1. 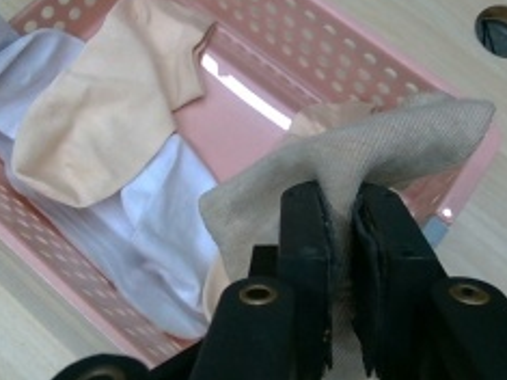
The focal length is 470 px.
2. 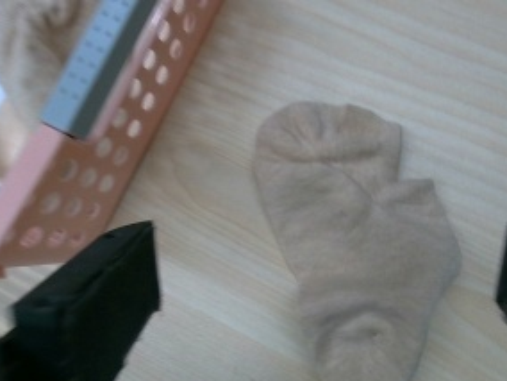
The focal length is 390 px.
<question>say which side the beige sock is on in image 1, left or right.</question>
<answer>Left.</answer>
